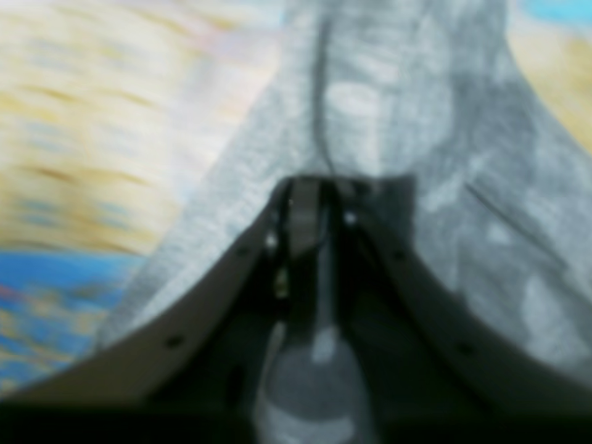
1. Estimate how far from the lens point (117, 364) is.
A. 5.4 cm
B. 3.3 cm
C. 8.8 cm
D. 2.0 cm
A.
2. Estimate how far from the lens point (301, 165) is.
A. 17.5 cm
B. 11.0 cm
B.
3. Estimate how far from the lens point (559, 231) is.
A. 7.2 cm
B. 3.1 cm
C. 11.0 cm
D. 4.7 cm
C.
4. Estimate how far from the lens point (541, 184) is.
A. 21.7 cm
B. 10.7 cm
B.
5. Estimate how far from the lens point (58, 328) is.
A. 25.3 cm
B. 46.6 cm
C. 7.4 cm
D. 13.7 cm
D.
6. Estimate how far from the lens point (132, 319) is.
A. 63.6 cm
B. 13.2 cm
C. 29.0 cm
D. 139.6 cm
B.
